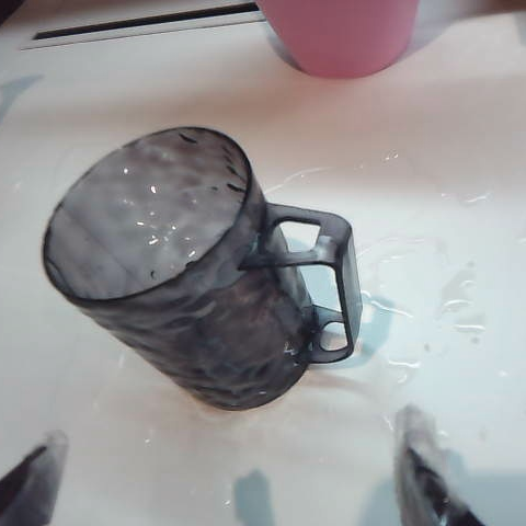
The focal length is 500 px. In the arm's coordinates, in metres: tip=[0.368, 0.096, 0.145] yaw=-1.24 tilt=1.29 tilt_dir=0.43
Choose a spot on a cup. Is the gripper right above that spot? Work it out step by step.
Cup: at (164, 246)
Going straight down, the gripper lands: below the image
Gap right in the image ≈ -0.059 m
Gap up in the image ≈ 0.112 m
Image right, in the arm's axes = (cos(yaw), sin(yaw)) = (cos(-1.24), sin(-1.24)) = (0.325, -0.946)
Image up, in the arm's axes = (-sin(yaw), cos(yaw)) = (0.946, 0.325)
Move = gap right × image right + gap up × image up = -0.059 × (0.325, -0.946) + 0.112 × (0.946, 0.325) = (0.087, 0.092) m
New position = tip + move = (0.368, 0.096) + (0.087, 0.092) = (0.455, 0.188) m
Length of the move = √(0.087² + 0.092²) = 0.127 m
Lined up (within 0.02 m)? 0.127 ≥ 0.02, so no
